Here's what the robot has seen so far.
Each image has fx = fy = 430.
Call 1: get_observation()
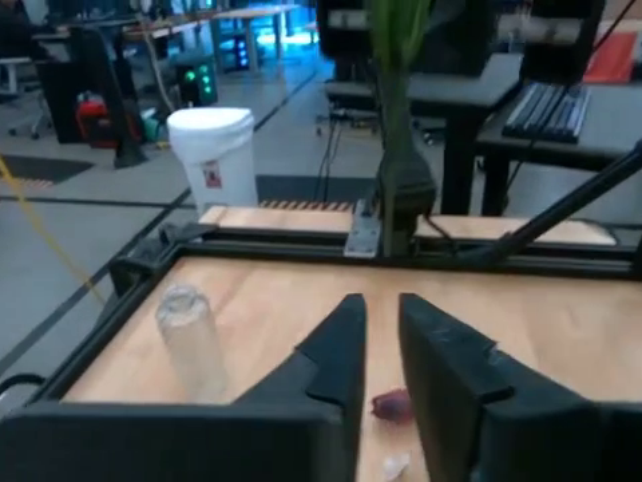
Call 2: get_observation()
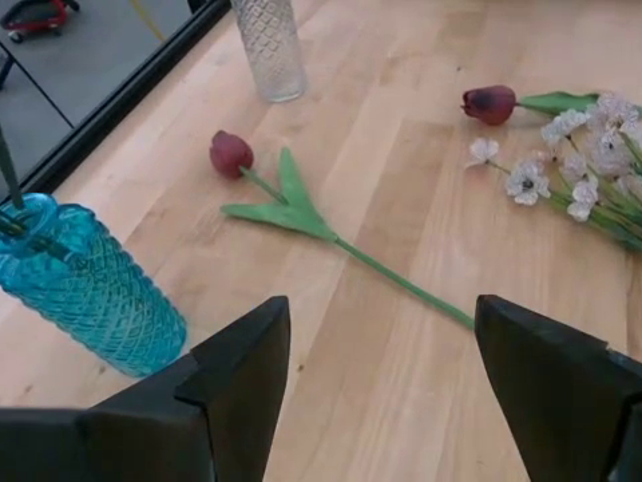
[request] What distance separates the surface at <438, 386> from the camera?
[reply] 0.256 m
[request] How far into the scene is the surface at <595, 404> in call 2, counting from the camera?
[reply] 0.061 m
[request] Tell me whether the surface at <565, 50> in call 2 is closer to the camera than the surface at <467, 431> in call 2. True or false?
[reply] False
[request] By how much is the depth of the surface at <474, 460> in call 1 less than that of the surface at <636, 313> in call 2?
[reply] 0.203 m
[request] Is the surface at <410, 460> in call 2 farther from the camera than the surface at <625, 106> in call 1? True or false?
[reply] False
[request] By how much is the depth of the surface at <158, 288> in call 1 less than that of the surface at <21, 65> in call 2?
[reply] 1.794 m
